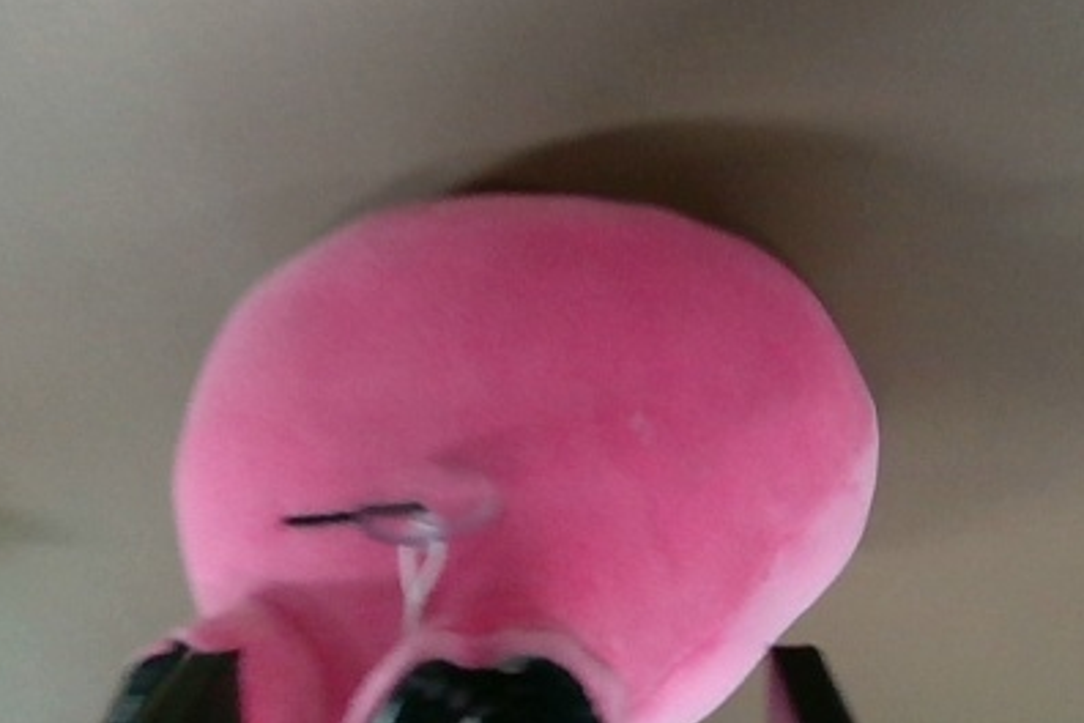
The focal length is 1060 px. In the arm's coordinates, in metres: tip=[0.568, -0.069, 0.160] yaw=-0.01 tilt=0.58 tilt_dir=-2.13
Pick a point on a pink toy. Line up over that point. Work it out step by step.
Pink toy: pixel (529, 455)
Going straight down, the gripper lands at: (613, 435)
Error right in the picture ≈ -0.014 m
Error up in the picture ≈ -0.001 m
Picture right, in the arm's axes = (cos(yaw), sin(yaw)) = (cos(-0.01), sin(-0.01)) = (1.000, -0.010)
Picture up, in the arm's axes = (-sin(yaw), cos(yaw)) = (0.010, 1.000)
Move = error right · picture right + error up · picture up = -0.014 · (1.000, -0.010) + (-0.001) · (0.010, 1.000) = (-0.014, -0.001) m
New position = tip + move = (0.568, -0.069) + (-0.014, -0.001) = (0.554, -0.070) m
Distance to move = √((-0.014)² + (-0.001)²) = 0.014 m
Lined up already (within 0.02 m)? 0.014 < 0.02, so yes
